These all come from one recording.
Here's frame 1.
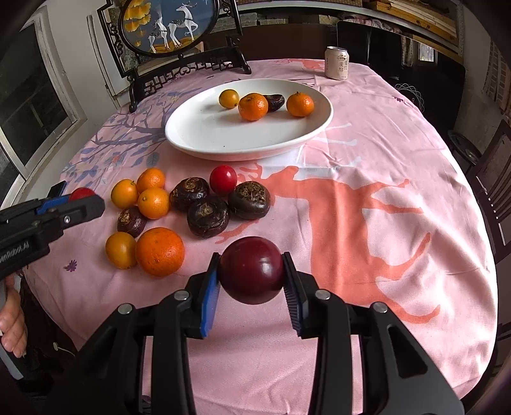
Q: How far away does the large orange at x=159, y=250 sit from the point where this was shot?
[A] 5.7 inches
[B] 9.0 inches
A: [A]
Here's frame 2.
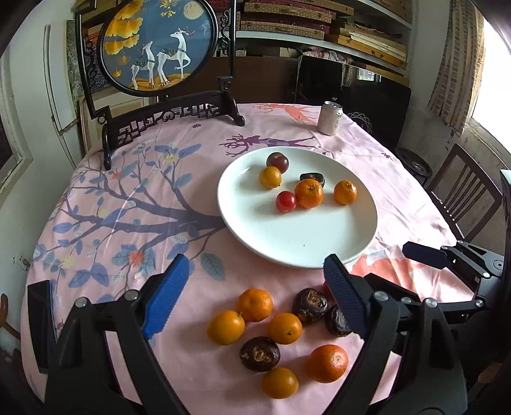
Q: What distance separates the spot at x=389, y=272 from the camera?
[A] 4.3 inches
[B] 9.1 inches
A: [B]
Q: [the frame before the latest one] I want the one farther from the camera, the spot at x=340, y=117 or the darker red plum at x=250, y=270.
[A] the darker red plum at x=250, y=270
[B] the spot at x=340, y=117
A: [B]
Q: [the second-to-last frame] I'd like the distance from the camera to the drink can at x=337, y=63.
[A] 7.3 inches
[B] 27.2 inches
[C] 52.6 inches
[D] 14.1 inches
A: [D]
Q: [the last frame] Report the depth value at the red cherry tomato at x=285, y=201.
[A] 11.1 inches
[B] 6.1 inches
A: [A]
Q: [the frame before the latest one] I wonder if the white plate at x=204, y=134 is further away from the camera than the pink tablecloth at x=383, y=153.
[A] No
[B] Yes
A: [B]
